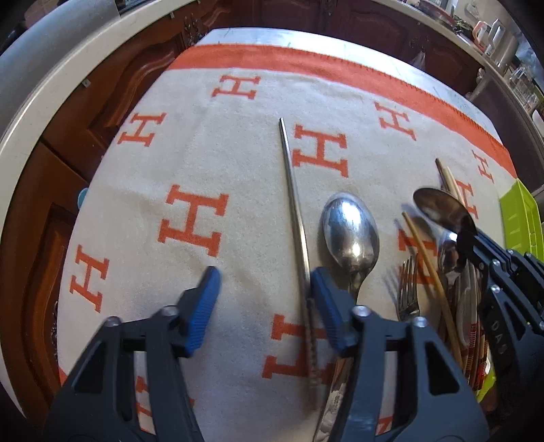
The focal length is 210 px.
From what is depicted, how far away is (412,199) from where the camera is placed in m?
0.144

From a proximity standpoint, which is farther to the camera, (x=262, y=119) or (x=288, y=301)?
(x=262, y=119)

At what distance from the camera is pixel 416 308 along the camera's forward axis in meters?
0.112

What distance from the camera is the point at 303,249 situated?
13.0 centimetres

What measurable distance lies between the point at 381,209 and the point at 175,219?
0.495ft

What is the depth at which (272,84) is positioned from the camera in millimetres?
189

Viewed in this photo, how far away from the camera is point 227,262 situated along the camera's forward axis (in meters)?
0.127

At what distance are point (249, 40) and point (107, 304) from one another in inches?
14.54

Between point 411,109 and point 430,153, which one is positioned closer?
point 430,153

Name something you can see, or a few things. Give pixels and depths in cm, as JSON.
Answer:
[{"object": "spoon", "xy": [350, 231], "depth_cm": 12.4}]

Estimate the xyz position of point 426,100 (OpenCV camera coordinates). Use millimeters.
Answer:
(230, -163, 201)

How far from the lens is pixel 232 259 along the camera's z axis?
128 mm

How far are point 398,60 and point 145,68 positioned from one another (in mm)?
458

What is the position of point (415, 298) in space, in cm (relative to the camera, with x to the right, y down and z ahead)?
(10.9, 6.2, 11.5)

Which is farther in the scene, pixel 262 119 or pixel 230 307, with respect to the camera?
pixel 262 119

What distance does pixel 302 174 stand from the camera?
150 mm

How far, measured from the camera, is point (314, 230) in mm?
135

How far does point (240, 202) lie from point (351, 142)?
0.107 m
